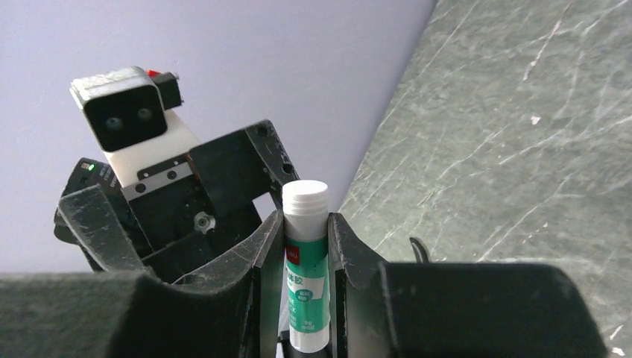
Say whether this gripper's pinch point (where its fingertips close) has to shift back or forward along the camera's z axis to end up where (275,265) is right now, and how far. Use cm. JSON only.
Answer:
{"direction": "back", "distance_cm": 3.6}

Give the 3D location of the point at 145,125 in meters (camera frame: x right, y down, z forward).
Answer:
(-0.114, -0.034, 0.209)

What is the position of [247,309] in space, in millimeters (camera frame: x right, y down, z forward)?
(-17, 30, 73)

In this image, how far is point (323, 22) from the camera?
0.619 meters

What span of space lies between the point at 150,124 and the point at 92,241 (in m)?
0.081

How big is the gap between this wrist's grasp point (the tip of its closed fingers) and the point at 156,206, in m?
0.120

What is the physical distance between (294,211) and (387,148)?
55.3cm

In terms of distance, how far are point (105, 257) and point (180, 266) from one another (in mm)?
46

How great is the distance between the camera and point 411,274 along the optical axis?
3.3 centimetres

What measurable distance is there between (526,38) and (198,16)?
51.5cm

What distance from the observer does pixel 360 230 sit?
2.181 feet

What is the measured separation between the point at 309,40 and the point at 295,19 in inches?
1.77

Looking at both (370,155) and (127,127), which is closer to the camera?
(127,127)

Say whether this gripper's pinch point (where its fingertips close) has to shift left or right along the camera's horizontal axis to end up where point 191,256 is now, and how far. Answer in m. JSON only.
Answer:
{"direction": "left", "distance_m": 0.078}

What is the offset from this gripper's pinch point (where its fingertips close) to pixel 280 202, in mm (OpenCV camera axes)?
(-23, -1, 75)

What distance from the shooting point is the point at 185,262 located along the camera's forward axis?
0.204m

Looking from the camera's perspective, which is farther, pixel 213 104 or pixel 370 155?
pixel 370 155

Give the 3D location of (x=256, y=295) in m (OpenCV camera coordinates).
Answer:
(-0.017, 0.030, 0.082)

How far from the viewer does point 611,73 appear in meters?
0.351

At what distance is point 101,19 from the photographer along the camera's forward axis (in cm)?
50.8

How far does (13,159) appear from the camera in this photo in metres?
0.551

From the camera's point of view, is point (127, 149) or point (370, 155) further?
point (370, 155)

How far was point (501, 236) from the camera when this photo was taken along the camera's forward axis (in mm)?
407

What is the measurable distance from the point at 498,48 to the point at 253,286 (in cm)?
54.8

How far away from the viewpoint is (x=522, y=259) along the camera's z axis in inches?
14.90

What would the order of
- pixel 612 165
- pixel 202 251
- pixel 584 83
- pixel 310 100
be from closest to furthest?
pixel 202 251 < pixel 612 165 < pixel 584 83 < pixel 310 100

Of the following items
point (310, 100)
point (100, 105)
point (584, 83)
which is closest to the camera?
point (100, 105)
